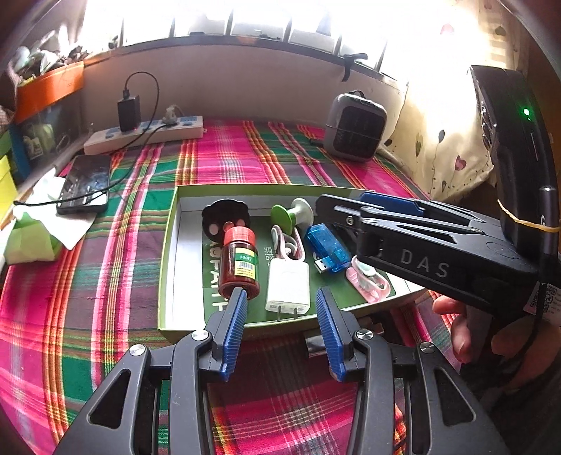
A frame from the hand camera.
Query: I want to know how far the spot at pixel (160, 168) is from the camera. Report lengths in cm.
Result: 27.1 centimeters.
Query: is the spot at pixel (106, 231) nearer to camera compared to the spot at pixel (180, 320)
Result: No.
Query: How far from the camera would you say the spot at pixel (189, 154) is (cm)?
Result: 30.9 centimeters.
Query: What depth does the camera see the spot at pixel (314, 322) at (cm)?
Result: 14.2 centimeters.
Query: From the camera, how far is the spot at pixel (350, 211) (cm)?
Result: 12.3 centimeters.
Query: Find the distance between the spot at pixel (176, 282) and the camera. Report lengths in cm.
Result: 16.4 centimeters.
